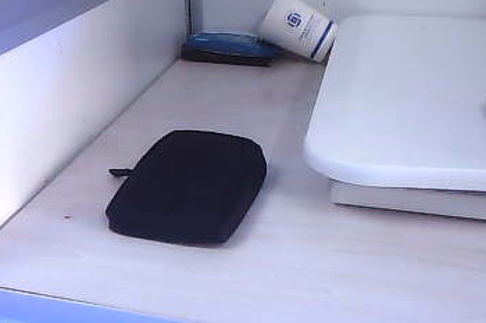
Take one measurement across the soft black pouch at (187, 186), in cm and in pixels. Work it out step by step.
Physical span ≈ 10.4 cm
Opposite edges: (128, 178), (255, 196)
Span in pixels = √((255 - 128)² + (196 - 178)²) = 128 px
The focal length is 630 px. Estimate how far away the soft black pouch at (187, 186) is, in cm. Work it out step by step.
Distance = focal length · physical span / span in pixels = 630 · 10.4 / 128 = 51.2 cm
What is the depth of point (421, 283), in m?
0.424
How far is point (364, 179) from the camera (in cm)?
45.8
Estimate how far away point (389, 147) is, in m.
0.479
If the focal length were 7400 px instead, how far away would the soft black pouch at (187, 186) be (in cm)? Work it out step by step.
Distance = focal length · physical span / span in pixels = 7400 · 10.4 / 128 = 601.2 cm
